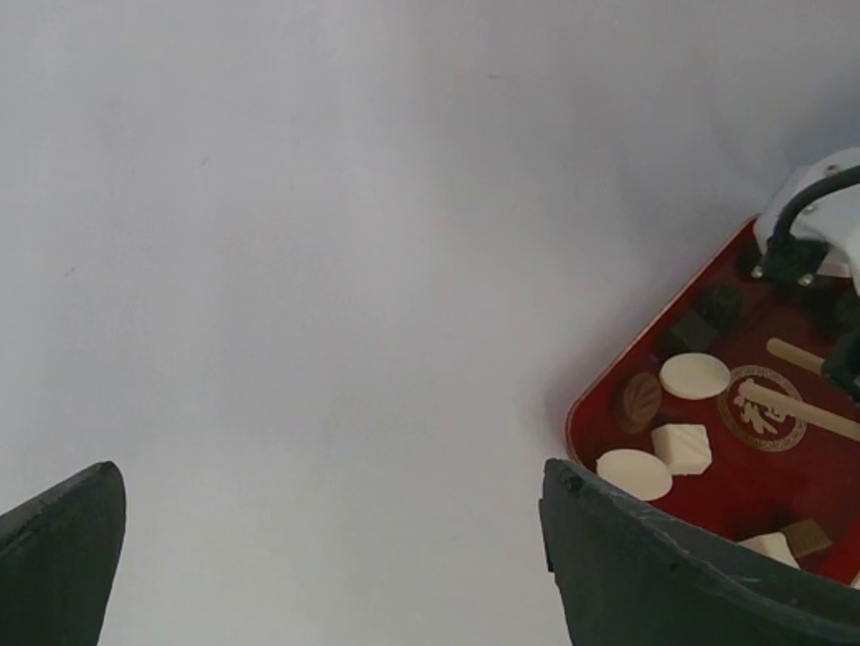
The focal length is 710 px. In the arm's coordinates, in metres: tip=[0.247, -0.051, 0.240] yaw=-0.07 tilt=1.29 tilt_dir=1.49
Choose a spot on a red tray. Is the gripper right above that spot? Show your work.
Red tray: at (789, 475)
Spot straight below the gripper: (309, 605)
Gap right in the image ~ 0.276 m
Gap up in the image ~ 0.073 m
Image right, in the arm's axes = (cos(yaw), sin(yaw)) = (cos(-0.07), sin(-0.07)) = (0.998, -0.070)
Image up, in the arm's axes = (-sin(yaw), cos(yaw)) = (0.070, 0.998)
Move = gap right * image right + gap up * image up = 0.276 * (0.998, -0.070) + 0.073 * (0.070, 0.998) = (0.281, 0.054) m
New position = tip + move = (0.247, -0.051) + (0.281, 0.054) = (0.528, 0.003) m
Length of the move = sqrt(0.281**2 + 0.054**2) = 0.286 m
Lined up (within 0.02 m)? 0.286 >= 0.02, so no
